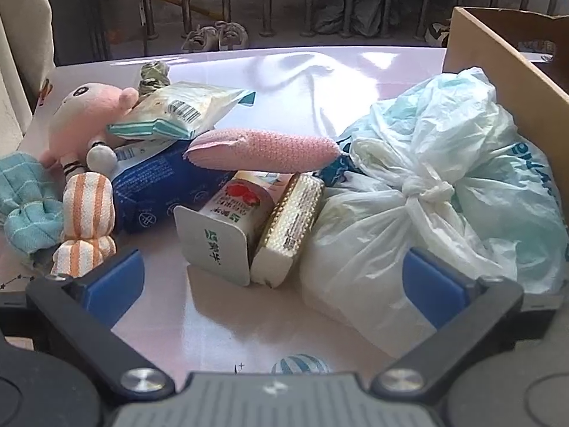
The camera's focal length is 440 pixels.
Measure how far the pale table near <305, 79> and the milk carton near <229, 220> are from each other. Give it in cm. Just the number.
28.3
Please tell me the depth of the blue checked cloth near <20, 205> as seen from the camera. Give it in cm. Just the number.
35.0
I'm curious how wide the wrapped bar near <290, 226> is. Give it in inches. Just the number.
1.1
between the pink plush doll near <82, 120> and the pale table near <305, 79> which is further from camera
pale table
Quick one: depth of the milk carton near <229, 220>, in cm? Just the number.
30.9
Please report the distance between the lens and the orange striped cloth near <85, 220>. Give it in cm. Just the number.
30.2
